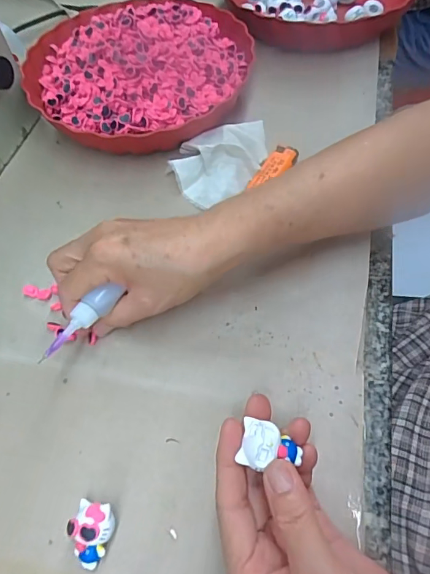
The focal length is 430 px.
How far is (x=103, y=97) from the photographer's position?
42.7cm

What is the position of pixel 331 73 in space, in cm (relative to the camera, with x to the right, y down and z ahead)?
(13.3, -24.3, 49.0)

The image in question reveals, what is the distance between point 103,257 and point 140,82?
0.737 feet

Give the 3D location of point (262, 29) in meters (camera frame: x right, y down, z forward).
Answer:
(0.054, -0.295, 0.493)

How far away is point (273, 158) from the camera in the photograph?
16.32 inches

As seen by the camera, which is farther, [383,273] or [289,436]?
[383,273]

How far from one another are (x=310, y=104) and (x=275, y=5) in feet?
0.480

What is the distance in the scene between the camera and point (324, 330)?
1.086 feet

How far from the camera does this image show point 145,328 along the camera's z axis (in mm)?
339

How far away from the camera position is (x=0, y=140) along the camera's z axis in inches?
17.33

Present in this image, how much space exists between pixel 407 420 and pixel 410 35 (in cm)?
78.7

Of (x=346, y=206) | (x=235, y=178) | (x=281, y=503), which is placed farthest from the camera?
(x=235, y=178)

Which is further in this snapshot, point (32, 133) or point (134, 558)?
point (32, 133)

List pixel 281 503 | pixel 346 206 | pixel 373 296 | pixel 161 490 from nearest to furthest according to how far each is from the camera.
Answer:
pixel 281 503 < pixel 161 490 < pixel 346 206 < pixel 373 296

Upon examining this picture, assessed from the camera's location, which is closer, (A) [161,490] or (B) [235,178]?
(A) [161,490]

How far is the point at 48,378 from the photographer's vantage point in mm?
325

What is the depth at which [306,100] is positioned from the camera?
0.489 metres

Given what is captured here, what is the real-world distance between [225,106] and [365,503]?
35.7cm

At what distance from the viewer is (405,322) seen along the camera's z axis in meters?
0.465

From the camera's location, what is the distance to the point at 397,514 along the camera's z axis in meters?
0.320

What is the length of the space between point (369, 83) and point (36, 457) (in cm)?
48.7

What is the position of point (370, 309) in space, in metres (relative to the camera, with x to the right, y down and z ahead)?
(0.122, 0.018, 0.339)

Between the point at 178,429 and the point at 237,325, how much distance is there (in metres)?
0.089
